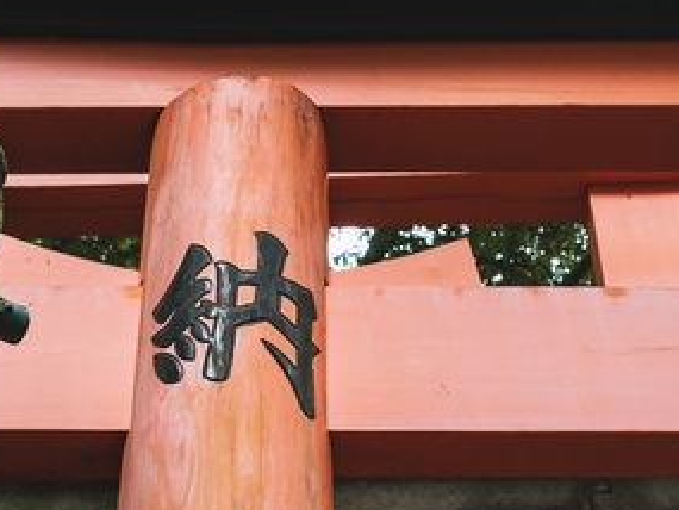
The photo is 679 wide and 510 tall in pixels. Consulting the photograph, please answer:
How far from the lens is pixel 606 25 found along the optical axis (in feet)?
13.7

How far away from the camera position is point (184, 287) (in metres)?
3.37

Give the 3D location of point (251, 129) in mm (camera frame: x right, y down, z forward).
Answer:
(-257, -363, 3693)

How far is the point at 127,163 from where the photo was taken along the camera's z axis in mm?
4113

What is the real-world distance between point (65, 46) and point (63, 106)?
0.79 feet

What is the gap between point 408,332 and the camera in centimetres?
349

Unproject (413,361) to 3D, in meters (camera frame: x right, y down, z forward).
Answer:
(0.20, 0.29, 3.44)

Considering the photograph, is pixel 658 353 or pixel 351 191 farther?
pixel 351 191

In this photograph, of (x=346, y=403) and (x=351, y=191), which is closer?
(x=346, y=403)

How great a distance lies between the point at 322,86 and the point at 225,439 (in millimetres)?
1368

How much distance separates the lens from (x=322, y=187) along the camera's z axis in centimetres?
377

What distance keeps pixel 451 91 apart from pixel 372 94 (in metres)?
0.25

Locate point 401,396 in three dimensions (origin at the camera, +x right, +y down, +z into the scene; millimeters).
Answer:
(164, 376, 3381)

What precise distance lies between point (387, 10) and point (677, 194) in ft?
6.64

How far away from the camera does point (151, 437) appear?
10.3 ft

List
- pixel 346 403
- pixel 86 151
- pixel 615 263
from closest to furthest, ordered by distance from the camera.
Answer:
pixel 346 403 → pixel 86 151 → pixel 615 263

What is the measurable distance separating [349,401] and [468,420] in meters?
0.32

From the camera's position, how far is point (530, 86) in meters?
4.06

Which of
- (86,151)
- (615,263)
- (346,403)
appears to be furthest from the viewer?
(615,263)

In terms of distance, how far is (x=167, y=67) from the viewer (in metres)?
4.03

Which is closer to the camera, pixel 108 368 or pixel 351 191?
pixel 108 368

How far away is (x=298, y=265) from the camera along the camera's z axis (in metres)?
3.48

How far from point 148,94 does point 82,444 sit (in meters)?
1.16
